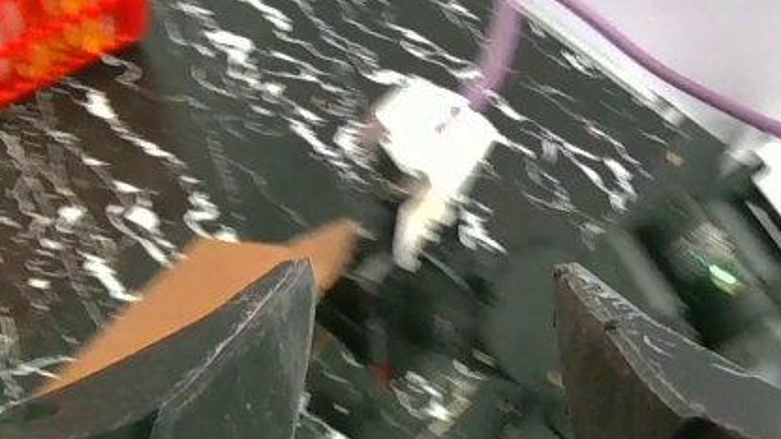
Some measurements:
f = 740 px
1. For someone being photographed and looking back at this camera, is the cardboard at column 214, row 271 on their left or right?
right
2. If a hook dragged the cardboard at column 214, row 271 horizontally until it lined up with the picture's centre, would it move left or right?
right
